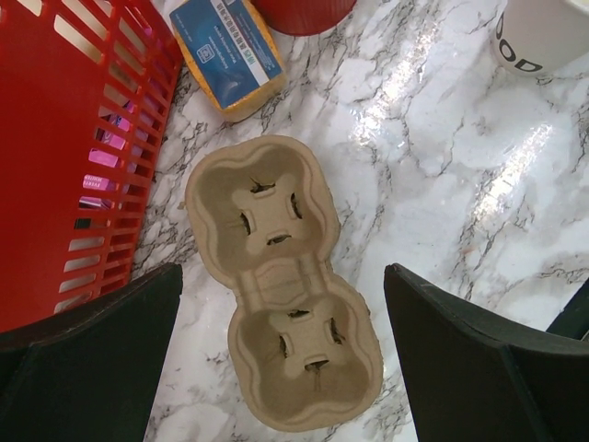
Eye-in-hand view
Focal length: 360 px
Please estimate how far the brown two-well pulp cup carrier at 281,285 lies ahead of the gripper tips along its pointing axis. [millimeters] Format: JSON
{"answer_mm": 53}
